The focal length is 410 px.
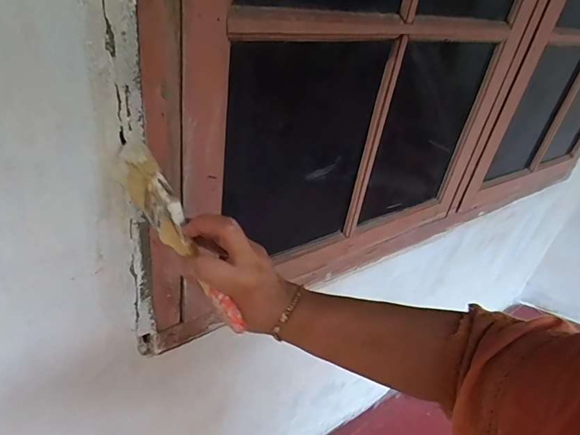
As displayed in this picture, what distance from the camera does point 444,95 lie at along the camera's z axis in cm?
67.4

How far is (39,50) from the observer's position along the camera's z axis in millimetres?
329

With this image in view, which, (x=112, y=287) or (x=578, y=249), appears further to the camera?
(x=578, y=249)

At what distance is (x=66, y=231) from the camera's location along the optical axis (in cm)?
42.6

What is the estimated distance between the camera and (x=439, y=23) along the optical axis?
58.6 centimetres

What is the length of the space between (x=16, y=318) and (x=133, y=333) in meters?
0.150

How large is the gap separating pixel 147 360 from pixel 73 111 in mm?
386

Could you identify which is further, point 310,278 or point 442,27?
point 310,278

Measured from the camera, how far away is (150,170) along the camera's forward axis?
38.6 cm

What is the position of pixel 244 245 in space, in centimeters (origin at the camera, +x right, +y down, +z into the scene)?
(-4.1, 2.5, 36.7)

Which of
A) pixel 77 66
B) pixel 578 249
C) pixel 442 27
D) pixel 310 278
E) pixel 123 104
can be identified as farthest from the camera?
pixel 578 249

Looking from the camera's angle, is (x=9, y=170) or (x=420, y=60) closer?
(x=9, y=170)

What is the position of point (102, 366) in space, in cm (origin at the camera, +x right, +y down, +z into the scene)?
(-25.3, 20.1, 55.9)

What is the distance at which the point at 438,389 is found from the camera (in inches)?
15.32

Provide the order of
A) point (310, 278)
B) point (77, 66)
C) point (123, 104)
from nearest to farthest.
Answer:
point (77, 66)
point (123, 104)
point (310, 278)

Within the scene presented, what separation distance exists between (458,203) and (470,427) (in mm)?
665

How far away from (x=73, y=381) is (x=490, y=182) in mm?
999

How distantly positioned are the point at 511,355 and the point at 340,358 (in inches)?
6.27

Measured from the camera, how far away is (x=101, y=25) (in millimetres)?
343

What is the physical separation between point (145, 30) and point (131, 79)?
4.5 cm

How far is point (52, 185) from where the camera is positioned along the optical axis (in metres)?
0.393

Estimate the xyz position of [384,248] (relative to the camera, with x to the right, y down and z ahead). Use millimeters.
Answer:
(199, 65, 847)

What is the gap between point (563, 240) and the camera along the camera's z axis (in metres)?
1.668
